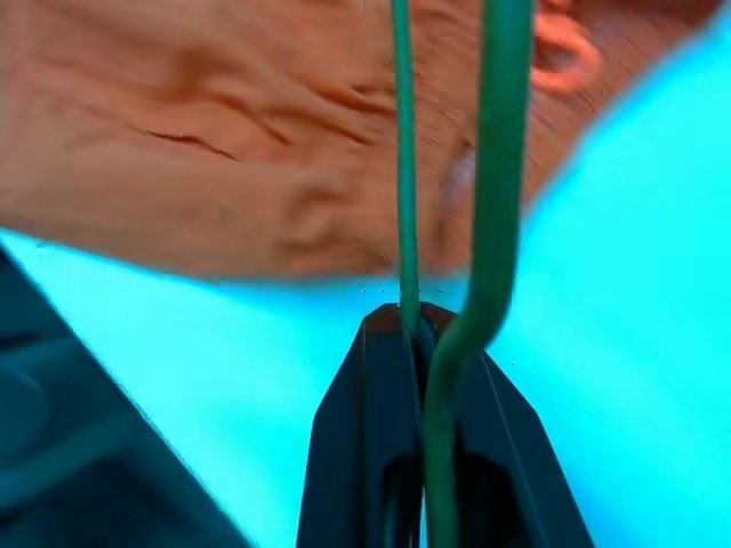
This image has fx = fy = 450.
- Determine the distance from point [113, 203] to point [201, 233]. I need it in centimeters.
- Roughly 3.3 centimeters
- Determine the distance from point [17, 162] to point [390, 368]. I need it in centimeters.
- Roughly 16.2 centimeters
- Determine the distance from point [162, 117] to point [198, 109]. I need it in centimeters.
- Roughly 1.4 centimeters
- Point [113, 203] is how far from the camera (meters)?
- Roughly 0.157 meters
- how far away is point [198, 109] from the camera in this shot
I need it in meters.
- Roughly 0.164 meters
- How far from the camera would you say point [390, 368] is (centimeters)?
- Roughly 6.9 centimeters
